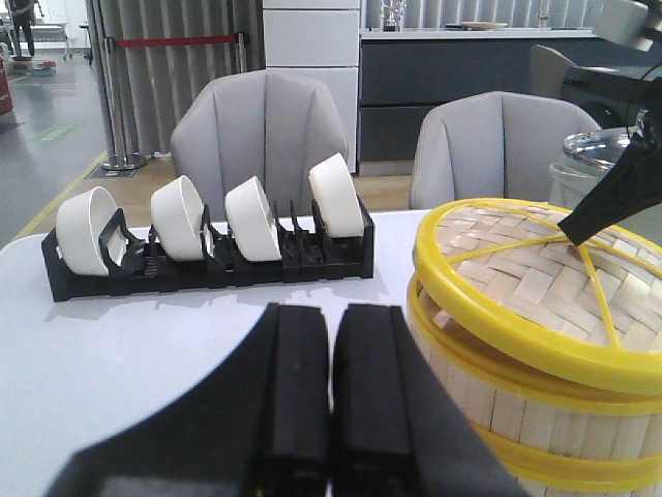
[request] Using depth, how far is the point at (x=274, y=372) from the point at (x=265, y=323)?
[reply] My estimate is 0.6 inches.
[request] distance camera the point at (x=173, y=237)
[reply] Close to 24.8 inches.
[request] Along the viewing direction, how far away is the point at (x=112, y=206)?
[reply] 26.9 inches or so.
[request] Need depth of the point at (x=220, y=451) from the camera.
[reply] About 2.5 inches.
